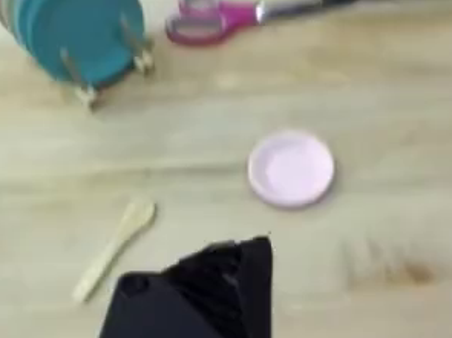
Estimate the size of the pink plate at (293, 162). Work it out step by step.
Real size ≈ 7.8 cm
Edge pixels: (248, 169), (333, 169)
Size in the image = 333 - 248 = 85 px
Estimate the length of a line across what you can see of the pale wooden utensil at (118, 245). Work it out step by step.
Real size ≈ 11.1 cm
Edge pixels: (80, 304), (149, 199)
Size in the image = √((149 - 80)² + (304 - 199)²) = 126 px
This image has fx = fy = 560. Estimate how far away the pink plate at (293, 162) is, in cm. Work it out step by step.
Distance = focal length · real size / size in the image = 560 · 7.8 / 85 = 51.4 cm
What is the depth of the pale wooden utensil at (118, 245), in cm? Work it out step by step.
Distance = focal length · real size / size in the image = 560 · 11.1 / 126 = 49.3 cm
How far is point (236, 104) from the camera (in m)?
0.564
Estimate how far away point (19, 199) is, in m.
0.530
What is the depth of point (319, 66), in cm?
58.0
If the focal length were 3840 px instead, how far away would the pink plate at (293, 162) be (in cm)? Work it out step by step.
Distance = focal length · real size / size in the image = 3840 · 7.8 / 85 = 352.4 cm
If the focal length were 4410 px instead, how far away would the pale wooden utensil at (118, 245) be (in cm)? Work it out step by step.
Distance = focal length · real size / size in the image = 4410 · 11.1 / 126 = 388.5 cm
